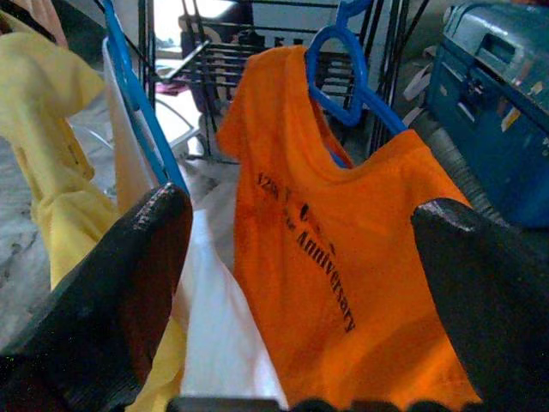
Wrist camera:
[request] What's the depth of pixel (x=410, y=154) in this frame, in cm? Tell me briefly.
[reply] It's 23.3 cm away.
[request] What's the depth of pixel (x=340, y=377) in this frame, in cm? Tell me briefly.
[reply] It's 31.3 cm away.
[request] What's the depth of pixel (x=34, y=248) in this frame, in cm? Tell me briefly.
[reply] It's 107.4 cm away.
